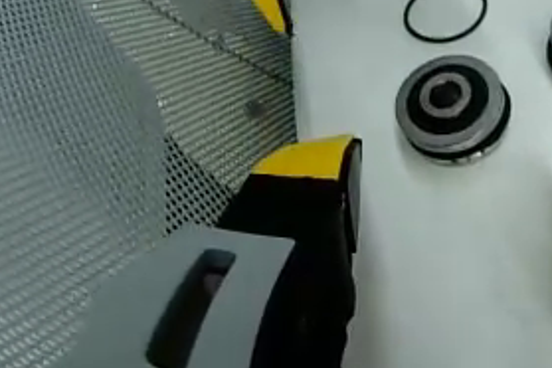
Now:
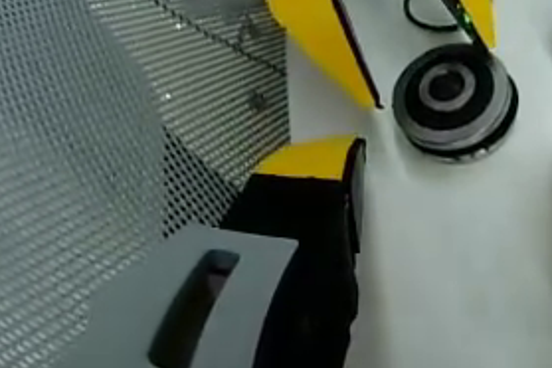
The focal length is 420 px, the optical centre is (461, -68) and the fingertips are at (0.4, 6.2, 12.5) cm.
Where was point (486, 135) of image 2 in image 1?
[482, 139]
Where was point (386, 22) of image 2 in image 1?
[387, 33]
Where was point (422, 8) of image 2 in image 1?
[420, 21]
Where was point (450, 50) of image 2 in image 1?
[447, 60]
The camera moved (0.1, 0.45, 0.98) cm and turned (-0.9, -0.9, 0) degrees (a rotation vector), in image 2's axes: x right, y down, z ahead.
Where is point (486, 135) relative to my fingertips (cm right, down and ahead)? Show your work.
Same point in image 1: (482, 139)
Lens distortion: too large to triangulate
Depth ≈ 12.4 cm
Right of the camera ≈ 0.8 cm
Down from the camera ≈ 6.5 cm
Offset = (right, down, depth) − fingertips = (0.8, 6.5, 12.4) − (0.4, 6.2, 12.5) = (0.4, 0.3, -0.1) cm
Between the fingers? yes
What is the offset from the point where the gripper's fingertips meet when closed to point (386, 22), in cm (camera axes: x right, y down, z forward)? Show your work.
Same point in image 1: (387, 33)
Lens distortion: small
With the camera's turn undone = (387, 33) rotated by (0.9, 0.9, 0) degrees = (394, 26)
Shift in x = 394 − 386 = 8 px, too small to triangulate
Depth ≈ 19.3 cm
Right of the camera = (x − centre x) × depth ÷ focal length = (386 − 461) × 19.3 ÷ 420 = -3.4 cm
Down from the camera = (y − centre y) × depth ÷ focal length = (22 − (-68)) × 19.3 ÷ 420 = 4.1 cm
Offset = (right, down, depth) − fingertips = (-3.4, 4.1, 19.3) − (0.4, 6.2, 12.5) = (-3.8, -2.1, 6.8) cm
Between the fingers? no
